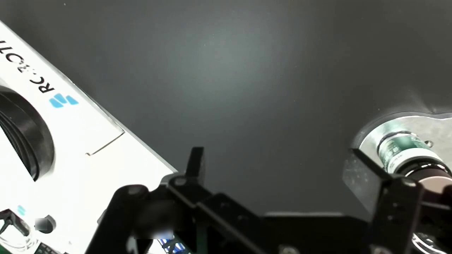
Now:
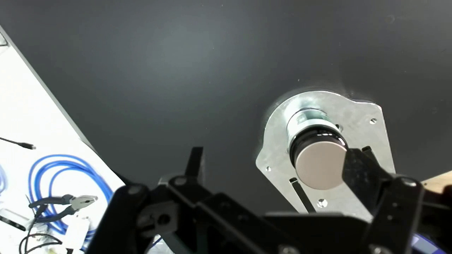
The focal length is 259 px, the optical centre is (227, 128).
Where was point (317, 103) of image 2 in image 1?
[403, 127]
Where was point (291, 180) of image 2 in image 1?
hidden
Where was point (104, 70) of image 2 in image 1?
[205, 136]
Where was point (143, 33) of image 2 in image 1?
[232, 102]
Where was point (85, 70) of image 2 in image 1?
[190, 139]
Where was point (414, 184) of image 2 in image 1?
on the gripper
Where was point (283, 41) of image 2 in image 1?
[357, 81]
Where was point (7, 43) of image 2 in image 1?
[125, 132]
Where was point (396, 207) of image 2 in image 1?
on the gripper
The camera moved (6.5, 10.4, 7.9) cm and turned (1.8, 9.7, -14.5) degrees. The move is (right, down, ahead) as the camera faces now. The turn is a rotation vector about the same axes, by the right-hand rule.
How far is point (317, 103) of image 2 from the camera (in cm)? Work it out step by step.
Same point in image 1: (403, 127)
Lens distortion: small
With the camera's turn undone = (403, 127) rotated by (-1.8, -9.7, 14.5) degrees = (340, 170)
Disparity in y = 170 − 103 = 67 px
Pixels from centre = 170 − 128 = 42 px
Depth = (focal length × move down − pixels from centre × move ahead) ÷ disparity = (259 × 10.4 − 42 × 7.9) ÷ 67 = (2693.6 − 331.8) ÷ 67 = 2361.8 ÷ 67 = 35.3 cm
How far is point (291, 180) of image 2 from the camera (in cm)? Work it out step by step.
Same point in image 1: hidden, so can't triangulate
Depth by eye ≈ 40.2 cm
